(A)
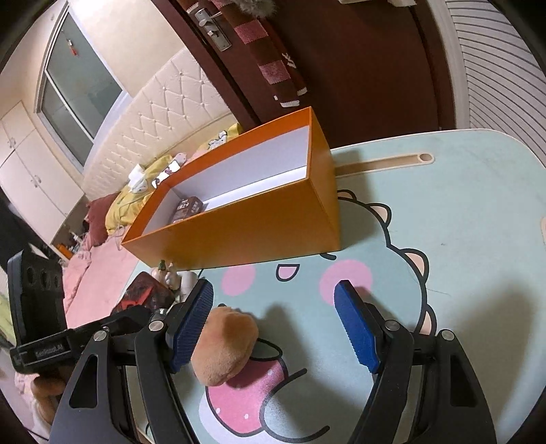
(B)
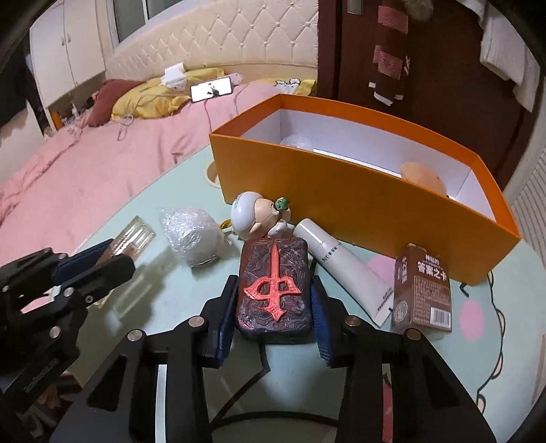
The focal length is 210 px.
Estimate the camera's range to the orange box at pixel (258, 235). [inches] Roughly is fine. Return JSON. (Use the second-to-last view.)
{"result_in": 6}
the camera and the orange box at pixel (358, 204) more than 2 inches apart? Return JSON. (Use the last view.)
{"result": true}
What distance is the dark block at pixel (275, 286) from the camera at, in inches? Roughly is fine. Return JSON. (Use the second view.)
{"result_in": 4}
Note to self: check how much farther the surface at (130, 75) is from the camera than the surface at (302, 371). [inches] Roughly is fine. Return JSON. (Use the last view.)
{"result_in": 33}
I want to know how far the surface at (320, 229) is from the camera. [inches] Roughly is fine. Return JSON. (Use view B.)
{"result_in": 5}
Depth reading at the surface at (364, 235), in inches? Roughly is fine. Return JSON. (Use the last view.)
{"result_in": 5}
